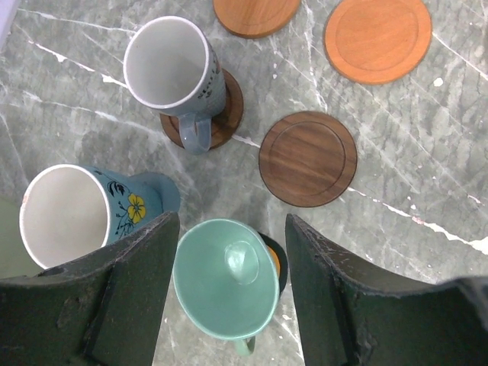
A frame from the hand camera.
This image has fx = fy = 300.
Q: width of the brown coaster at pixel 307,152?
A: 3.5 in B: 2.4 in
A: A
